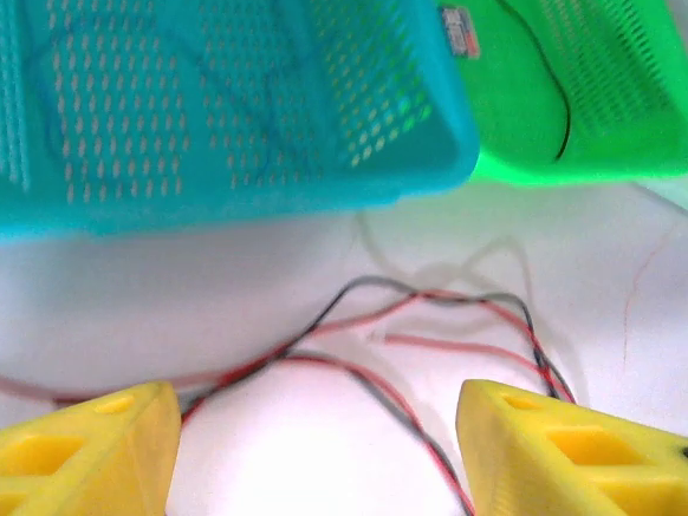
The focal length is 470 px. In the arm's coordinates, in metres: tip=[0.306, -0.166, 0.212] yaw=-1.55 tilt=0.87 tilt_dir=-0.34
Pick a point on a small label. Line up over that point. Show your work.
Small label: at (458, 20)
Going straight down, the gripper lands at: (189, 403)
Offset right in the image ≈ 0.218 m
Offset up in the image ≈ 0.334 m
Image right, in the arm's axes = (cos(yaw), sin(yaw)) = (cos(-1.55), sin(-1.55)) = (0.021, -1.000)
Image up, in the arm's axes = (-sin(yaw), cos(yaw)) = (1.000, 0.021)
Move = offset right · image right + offset up · image up = 0.218 · (0.021, -1.000) + 0.334 · (1.000, 0.021) = (0.339, -0.211) m
New position = tip + move = (0.306, -0.166) + (0.339, -0.211) = (0.645, -0.377) m
Length of the move = √(0.339² + (-0.211)²) = 0.399 m
Lined up to begin with (within 0.02 m)? 0.399 ≥ 0.02, so no
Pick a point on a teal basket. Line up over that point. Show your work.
Teal basket: at (122, 90)
Going straight down, the gripper lands at: (189, 403)
Offset right in the image ≈ -0.058 m
Offset up in the image ≈ 0.191 m
Image right, in the arm's axes = (cos(yaw), sin(yaw)) = (cos(-1.55), sin(-1.55)) = (0.021, -1.000)
Image up, in the arm's axes = (-sin(yaw), cos(yaw)) = (1.000, 0.021)
Move = offset right · image right + offset up · image up = -0.058 · (0.021, -1.000) + 0.191 · (1.000, 0.021) = (0.190, 0.062) m
New position = tip + move = (0.306, -0.166) + (0.190, 0.062) = (0.496, -0.104) m
Length of the move = √(0.190² + 0.062²) = 0.200 m
Lined up to begin with (within 0.02 m)? 0.200 ≥ 0.02, so no
